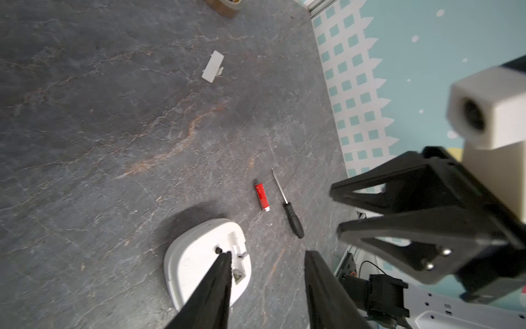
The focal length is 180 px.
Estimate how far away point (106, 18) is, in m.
0.198
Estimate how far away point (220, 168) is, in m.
0.276
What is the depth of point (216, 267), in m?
0.080
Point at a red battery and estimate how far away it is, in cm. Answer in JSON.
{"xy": [260, 190], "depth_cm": 31.3}
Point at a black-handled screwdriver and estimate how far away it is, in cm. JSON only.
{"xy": [294, 222], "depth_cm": 36.4}
